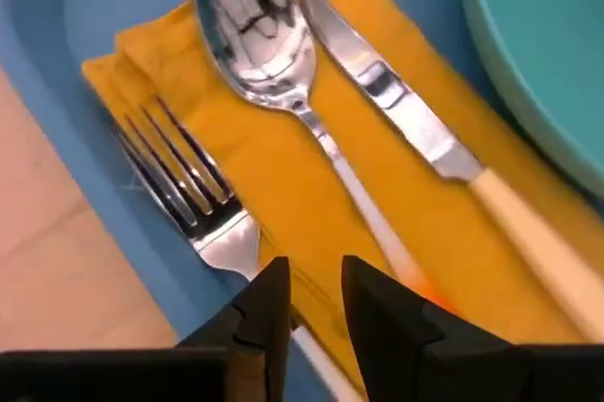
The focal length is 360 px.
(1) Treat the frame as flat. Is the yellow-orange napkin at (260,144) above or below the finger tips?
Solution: The yellow-orange napkin at (260,144) appears above the finger tips in the frame.
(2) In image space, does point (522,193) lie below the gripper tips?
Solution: No.
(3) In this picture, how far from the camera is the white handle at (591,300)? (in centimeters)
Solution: 13.4 centimetres.
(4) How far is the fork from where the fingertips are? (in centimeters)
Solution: Roughly 4.6 centimetres.
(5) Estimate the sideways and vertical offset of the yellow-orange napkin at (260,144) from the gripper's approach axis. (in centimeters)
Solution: It's 1.8 centimetres to the left and 3.0 centimetres up in the gripper's frame.
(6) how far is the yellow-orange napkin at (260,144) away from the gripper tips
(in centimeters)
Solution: About 5.4 centimetres from the yellow-orange napkin.
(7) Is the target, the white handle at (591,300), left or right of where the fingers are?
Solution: right
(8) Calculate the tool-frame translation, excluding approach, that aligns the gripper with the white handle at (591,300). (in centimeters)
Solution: The alignment correction needed for the white handle at (591,300) in the gripper's frame is 10.7 centimetres to the right and 2.4 centimetres down.
